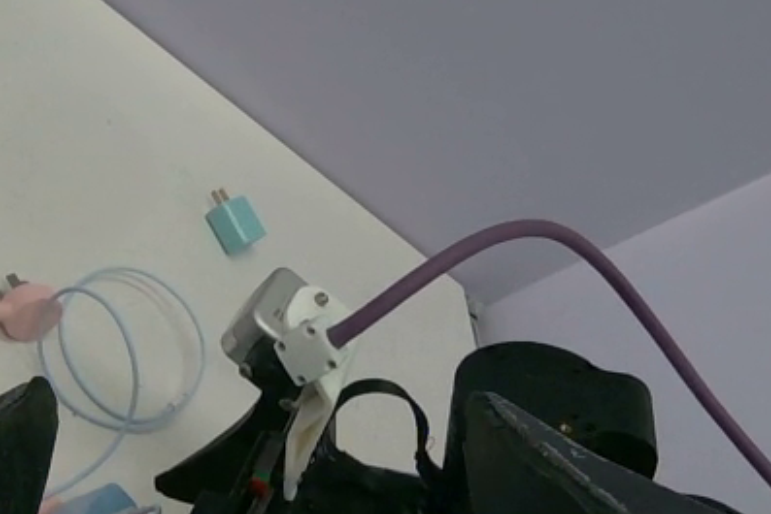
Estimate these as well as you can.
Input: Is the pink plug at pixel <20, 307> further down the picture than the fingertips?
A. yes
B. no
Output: B.
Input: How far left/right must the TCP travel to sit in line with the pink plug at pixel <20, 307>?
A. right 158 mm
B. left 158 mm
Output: B.
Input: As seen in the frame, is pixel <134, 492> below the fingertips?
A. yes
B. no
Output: A.
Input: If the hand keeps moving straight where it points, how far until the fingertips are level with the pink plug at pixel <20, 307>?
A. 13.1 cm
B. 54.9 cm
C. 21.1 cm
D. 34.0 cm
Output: C.
